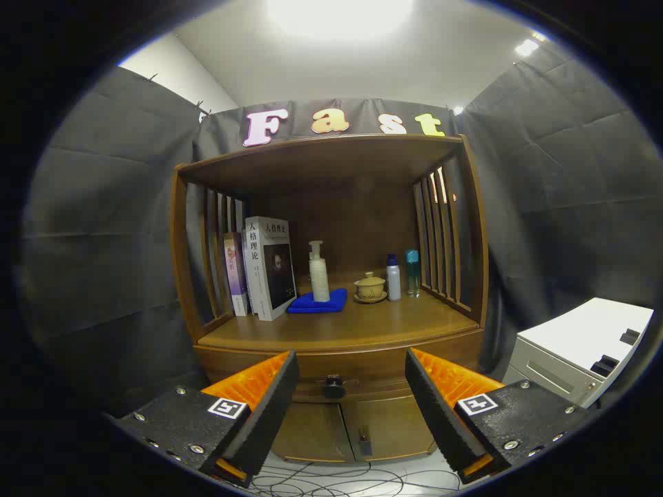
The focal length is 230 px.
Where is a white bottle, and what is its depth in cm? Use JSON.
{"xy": [315, 263], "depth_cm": 57.9}
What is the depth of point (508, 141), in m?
0.831
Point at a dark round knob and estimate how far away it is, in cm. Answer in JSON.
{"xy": [333, 391], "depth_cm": 29.5}
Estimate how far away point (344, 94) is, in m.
1.226
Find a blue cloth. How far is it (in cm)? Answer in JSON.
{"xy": [303, 306], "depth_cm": 52.8}
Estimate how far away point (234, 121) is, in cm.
110.9
